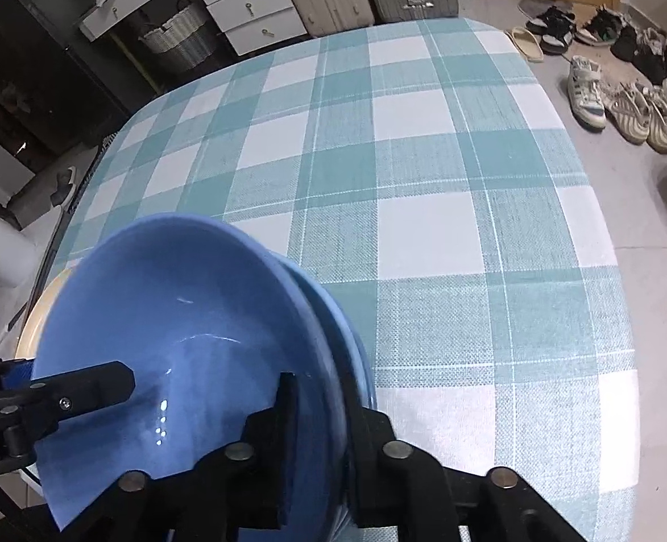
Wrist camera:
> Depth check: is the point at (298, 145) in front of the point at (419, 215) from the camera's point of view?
No.
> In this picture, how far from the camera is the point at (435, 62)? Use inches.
Maybe 13.7 in.
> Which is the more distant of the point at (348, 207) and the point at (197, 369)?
That would be the point at (348, 207).
